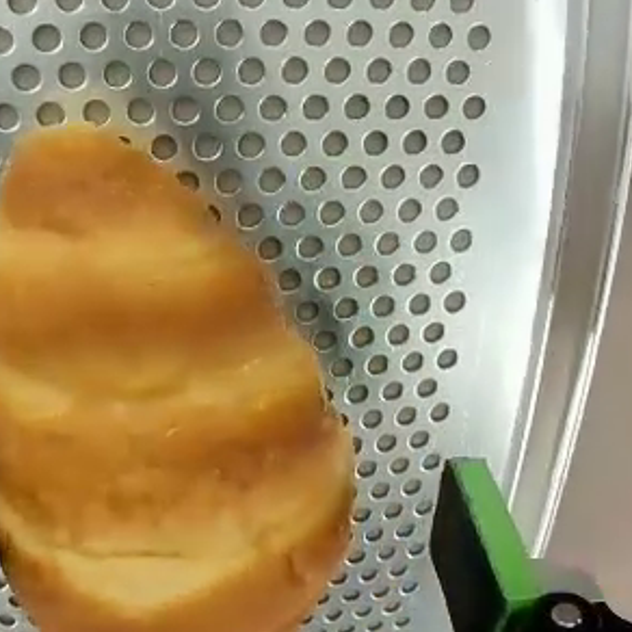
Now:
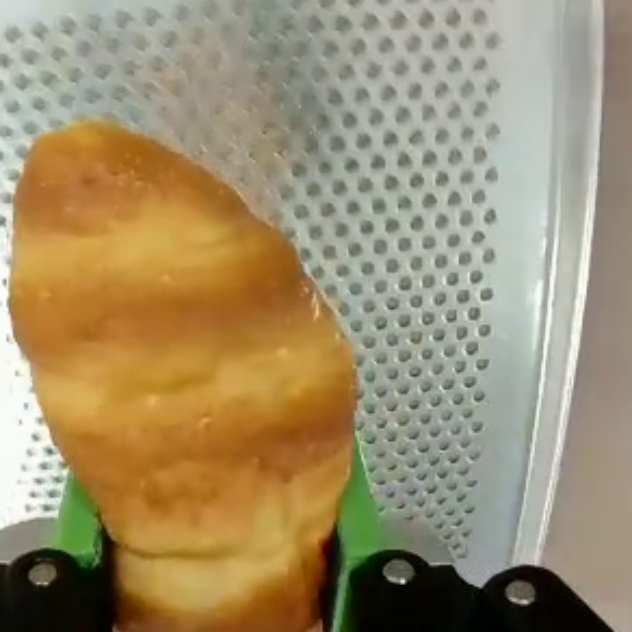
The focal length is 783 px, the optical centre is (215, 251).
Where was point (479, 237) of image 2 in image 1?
[442, 274]
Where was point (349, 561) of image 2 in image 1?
on the gripper
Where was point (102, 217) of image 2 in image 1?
moved
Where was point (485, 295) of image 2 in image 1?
[445, 363]
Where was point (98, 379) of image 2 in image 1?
moved
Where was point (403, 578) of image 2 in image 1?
on the gripper
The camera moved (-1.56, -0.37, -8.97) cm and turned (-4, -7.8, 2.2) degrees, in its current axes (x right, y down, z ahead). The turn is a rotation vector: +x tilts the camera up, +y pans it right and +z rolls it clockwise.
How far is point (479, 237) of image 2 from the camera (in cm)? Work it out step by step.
In image 1: (442, 274)
Lens distortion: too large to triangulate
Depth: about 24.4 cm
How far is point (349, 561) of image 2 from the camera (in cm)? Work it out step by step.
In image 1: it moves with the camera, so can't triangulate
Depth: about 10.5 cm
